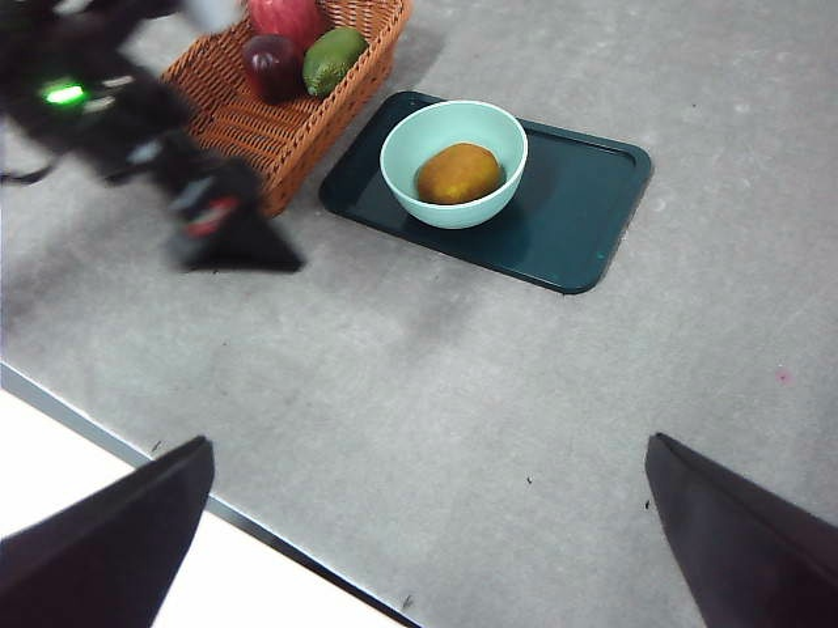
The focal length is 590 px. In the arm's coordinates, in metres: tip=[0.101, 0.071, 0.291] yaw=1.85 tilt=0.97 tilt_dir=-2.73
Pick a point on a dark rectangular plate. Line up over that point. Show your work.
Dark rectangular plate: pixel (554, 238)
Spot straight below the gripper: (516, 620)
Gap right in the image ~ 0.055 m
Gap up in the image ~ 0.278 m
Image right, in the arm's axes = (cos(yaw), sin(yaw)) = (cos(1.85), sin(1.85)) = (-0.276, 0.961)
Image up, in the arm's axes = (-sin(yaw), cos(yaw)) = (-0.961, -0.276)
Move = gap right * image right + gap up * image up = 0.055 * (-0.276, 0.961) + 0.278 * (-0.961, -0.276) = (-0.282, -0.024) m
New position = tip + move = (0.101, 0.071) + (-0.282, -0.024) = (-0.181, 0.047) m
Length of the move = sqrt((-0.282)**2 + (-0.024)**2) = 0.283 m
Lined up already (within 0.02 m)? 0.283 >= 0.02, so no
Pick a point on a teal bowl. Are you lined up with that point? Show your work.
Teal bowl: pixel (440, 124)
Spot straight below the gripper: (516, 620)
Gap right in the image ~ -0.032 m
Gap up in the image ~ 0.379 m
Image right, in the arm's axes = (cos(yaw), sin(yaw)) = (cos(1.85), sin(1.85)) = (-0.276, 0.961)
Image up, in the arm's axes = (-sin(yaw), cos(yaw)) = (-0.961, -0.276)
Move = gap right * image right + gap up * image up = -0.032 * (-0.276, 0.961) + 0.379 * (-0.961, -0.276) = (-0.355, -0.135) m
New position = tip + move = (0.101, 0.071) + (-0.355, -0.135) = (-0.254, -0.064) m
Length of the move = sqrt((-0.355)**2 + (-0.135)**2) = 0.380 m
Lined up (within 0.02 m)? 0.380 >= 0.02, so no
